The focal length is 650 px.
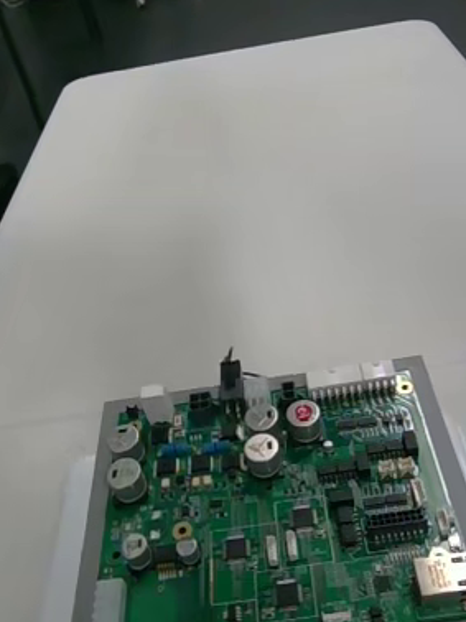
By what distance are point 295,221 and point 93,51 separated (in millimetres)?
3279

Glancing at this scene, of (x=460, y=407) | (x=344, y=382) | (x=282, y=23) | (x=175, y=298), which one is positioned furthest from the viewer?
(x=282, y=23)

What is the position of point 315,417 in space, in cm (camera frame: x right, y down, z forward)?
(4.3, 5.6, 34.1)

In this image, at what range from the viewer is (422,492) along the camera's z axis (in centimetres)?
31.2

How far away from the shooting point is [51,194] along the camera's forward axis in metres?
0.923

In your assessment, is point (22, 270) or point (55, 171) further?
point (55, 171)

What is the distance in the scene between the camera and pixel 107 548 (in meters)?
0.327

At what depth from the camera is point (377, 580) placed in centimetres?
29.0

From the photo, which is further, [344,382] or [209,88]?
[209,88]

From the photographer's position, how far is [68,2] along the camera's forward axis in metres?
4.497

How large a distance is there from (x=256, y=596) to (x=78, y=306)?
472 millimetres

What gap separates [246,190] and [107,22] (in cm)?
365.1

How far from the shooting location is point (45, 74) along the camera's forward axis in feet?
11.393

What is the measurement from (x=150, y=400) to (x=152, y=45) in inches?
140.33

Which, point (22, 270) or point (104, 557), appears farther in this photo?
point (22, 270)

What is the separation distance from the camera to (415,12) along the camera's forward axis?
129.26 inches

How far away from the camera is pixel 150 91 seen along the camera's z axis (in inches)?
45.43

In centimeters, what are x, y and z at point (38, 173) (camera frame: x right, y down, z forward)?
(-29.4, -20.9, 98.2)

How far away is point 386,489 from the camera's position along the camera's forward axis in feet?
1.053

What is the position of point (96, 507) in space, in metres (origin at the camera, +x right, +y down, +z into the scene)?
(-0.071, 0.103, 0.345)

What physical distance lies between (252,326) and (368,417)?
0.962ft

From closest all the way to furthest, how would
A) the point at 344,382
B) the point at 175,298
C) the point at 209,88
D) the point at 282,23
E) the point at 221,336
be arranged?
the point at 344,382, the point at 221,336, the point at 175,298, the point at 209,88, the point at 282,23

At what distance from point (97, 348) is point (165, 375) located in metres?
0.091
